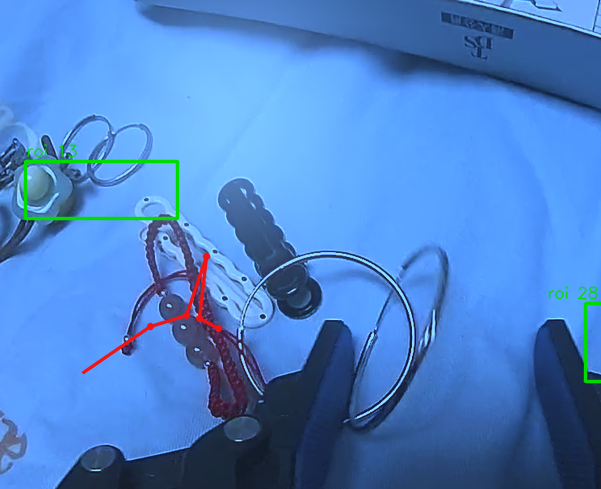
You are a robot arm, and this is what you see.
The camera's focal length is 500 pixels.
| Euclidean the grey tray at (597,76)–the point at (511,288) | 0.077 m |
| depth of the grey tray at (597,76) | 0.127 m |
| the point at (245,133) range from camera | 0.173 m |
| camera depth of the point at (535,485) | 0.090 m |
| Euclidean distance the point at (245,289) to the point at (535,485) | 0.086 m |
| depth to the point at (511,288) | 0.109 m |
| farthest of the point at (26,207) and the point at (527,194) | the point at (26,207) |
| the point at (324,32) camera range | 0.176 m |
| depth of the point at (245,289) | 0.133 m |
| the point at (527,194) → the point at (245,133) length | 0.098 m |
